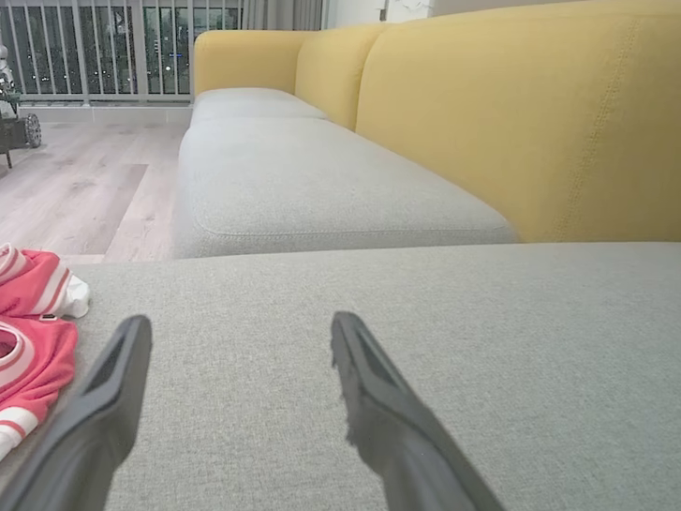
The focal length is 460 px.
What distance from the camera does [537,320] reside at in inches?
16.71

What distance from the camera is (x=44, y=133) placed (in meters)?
2.98

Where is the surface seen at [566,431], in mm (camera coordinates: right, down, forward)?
(138, 110, 308)

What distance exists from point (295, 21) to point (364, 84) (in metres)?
2.32

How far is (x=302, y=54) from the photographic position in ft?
9.11

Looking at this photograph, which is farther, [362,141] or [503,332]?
[362,141]

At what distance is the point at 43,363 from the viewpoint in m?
0.26

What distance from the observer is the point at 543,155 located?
2.803 ft

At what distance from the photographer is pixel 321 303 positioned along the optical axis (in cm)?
41.5

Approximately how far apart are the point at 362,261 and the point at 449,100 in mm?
759

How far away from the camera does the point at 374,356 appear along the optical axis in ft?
0.30

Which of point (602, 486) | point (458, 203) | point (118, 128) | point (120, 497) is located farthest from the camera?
point (118, 128)

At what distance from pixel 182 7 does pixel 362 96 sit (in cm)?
268.6

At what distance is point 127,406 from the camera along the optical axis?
0.08 meters

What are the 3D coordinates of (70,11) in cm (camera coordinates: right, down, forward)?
(-213.8, -198.6, 340.4)

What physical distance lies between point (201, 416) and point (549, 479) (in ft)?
0.67

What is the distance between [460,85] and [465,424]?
0.96m

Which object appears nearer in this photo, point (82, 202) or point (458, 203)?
point (458, 203)

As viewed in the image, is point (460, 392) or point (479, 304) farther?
point (479, 304)

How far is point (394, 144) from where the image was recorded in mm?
1448

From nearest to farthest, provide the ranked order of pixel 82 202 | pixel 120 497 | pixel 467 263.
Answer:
pixel 120 497 < pixel 467 263 < pixel 82 202

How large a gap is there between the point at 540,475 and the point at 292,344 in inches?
6.90

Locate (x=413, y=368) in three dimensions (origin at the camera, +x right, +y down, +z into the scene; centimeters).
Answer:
(5.1, 8.1, 34.1)
